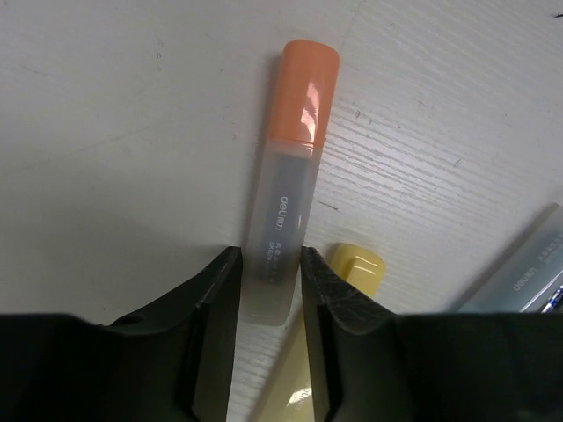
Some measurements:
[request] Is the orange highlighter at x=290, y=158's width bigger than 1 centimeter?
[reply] yep
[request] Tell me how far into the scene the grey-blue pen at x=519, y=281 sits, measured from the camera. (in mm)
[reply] about 160 millimeters
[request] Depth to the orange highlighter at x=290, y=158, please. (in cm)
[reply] about 13.8 centimeters
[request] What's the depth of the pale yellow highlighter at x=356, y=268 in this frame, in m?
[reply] about 0.146 meters
